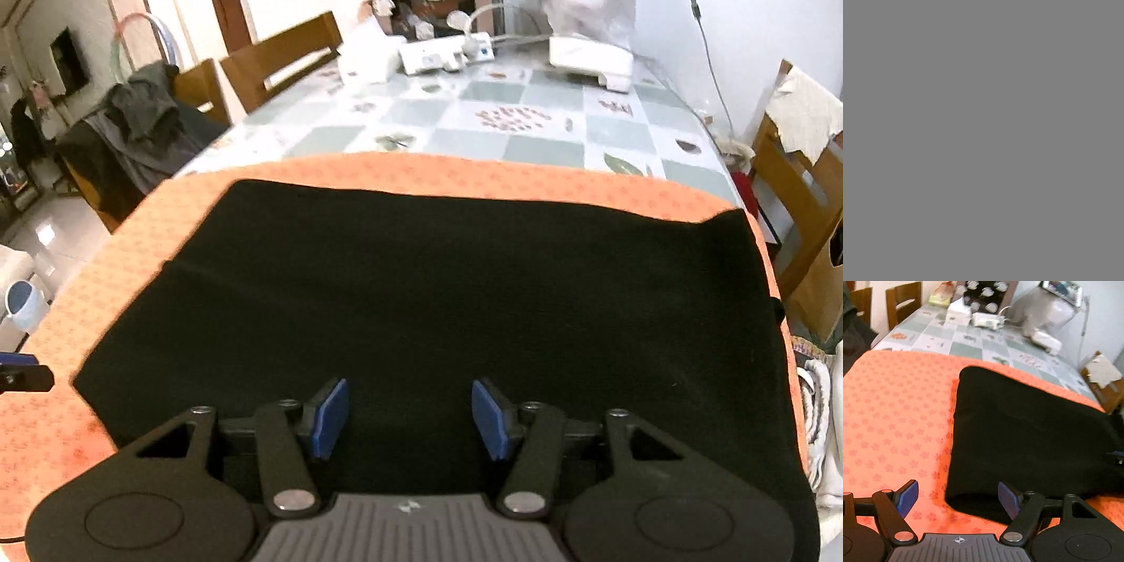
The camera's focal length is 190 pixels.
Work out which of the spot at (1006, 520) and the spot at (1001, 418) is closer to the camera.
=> The spot at (1006, 520)
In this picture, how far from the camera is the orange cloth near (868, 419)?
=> 24.8 cm
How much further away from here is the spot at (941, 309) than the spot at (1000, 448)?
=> 51.4 cm
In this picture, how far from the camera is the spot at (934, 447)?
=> 26.1 cm
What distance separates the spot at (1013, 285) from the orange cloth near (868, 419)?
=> 85.5 cm
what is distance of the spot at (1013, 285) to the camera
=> 69.9 cm
